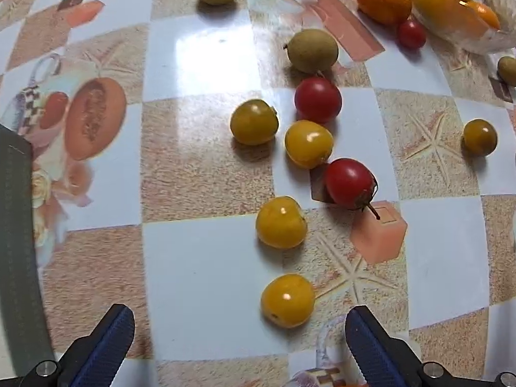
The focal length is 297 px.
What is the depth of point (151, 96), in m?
0.143
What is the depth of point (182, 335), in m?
0.128
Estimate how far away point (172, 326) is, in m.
0.129
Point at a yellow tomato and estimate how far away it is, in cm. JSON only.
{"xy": [286, 299], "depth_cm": 11.4}
